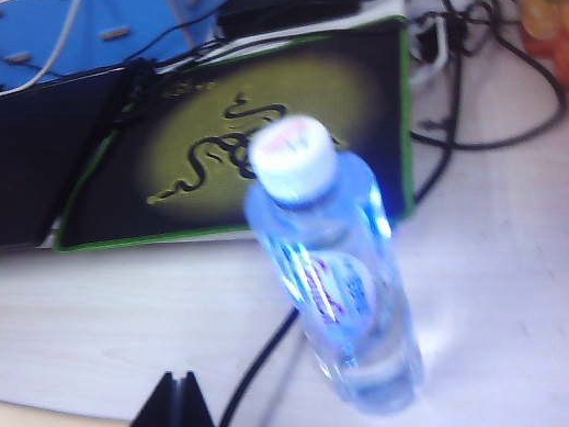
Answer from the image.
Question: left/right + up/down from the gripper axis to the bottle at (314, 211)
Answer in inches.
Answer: Shift 1.7 in to the right and 1.3 in down.

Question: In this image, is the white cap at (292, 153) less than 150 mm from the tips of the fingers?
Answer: yes

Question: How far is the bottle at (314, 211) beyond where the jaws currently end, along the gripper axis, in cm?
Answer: Around 10.2 cm to go.

